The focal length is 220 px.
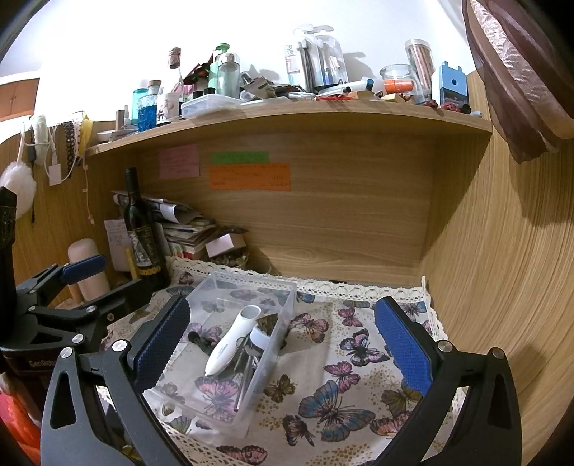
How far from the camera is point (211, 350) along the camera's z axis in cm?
29.4

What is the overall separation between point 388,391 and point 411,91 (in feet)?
1.290

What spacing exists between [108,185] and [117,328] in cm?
36.7

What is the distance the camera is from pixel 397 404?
196mm

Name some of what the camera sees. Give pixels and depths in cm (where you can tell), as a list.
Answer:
- clear plastic box [283, 315]
- dark wine bottle [144, 233]: 40.8 cm
- butterfly cloth [344, 366]: 27.7 cm
- wooden shelf [287, 115]: 23.0 cm

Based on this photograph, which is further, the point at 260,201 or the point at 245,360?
the point at 260,201

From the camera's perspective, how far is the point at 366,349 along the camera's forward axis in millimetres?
302

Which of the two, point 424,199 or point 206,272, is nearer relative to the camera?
point 424,199

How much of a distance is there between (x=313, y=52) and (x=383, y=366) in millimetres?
559

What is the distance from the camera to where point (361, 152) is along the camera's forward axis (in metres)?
0.404

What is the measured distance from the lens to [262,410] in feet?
0.706

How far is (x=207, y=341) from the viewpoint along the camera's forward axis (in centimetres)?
30.8

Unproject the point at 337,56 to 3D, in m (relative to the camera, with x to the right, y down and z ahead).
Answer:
(0.108, -0.351, 0.311)

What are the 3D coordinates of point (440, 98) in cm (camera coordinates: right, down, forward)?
(22.6, -19.9, 20.6)

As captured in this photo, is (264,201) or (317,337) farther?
(264,201)

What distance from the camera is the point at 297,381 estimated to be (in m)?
0.259

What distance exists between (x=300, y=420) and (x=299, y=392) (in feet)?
0.142

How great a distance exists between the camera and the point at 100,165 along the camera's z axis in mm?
409
